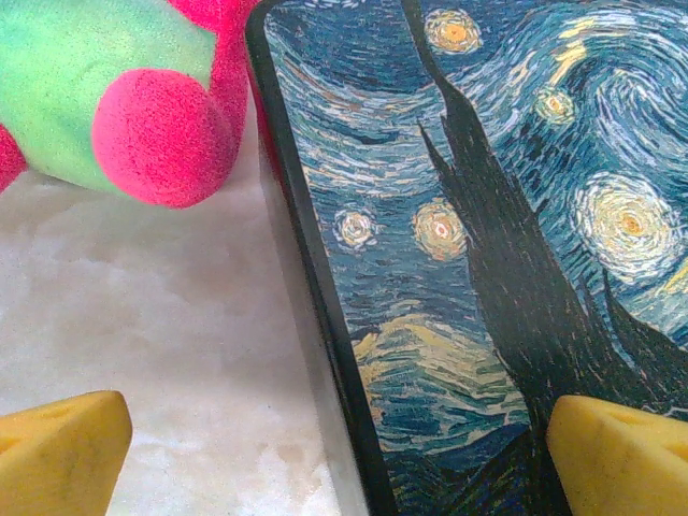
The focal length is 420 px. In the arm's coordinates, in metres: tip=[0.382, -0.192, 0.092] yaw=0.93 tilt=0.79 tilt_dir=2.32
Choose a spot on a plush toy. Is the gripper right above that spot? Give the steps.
Plush toy: pixel (125, 91)
Where the gripper would land: (340, 415)
Gap right in the image ≈ -0.058 m
Gap up in the image ≈ 0.081 m
Image right, in the arm's axes = (cos(yaw), sin(yaw)) = (cos(0.93), sin(0.93)) = (0.598, 0.802)
Image up, in the arm's axes = (-sin(yaw), cos(yaw)) = (-0.802, 0.598)
Move = gap right * image right + gap up * image up = -0.058 * (0.598, 0.802) + 0.081 * (-0.802, 0.598) = (-0.100, 0.002) m
Goal = tip + move = (0.382, -0.192) + (-0.100, 0.002) = (0.282, -0.190) m
Distance to move = sqrt((-0.100)^2 + 0.002^2) = 0.100 m
Lined up (within 0.02 m)? 0.100 >= 0.02, so no
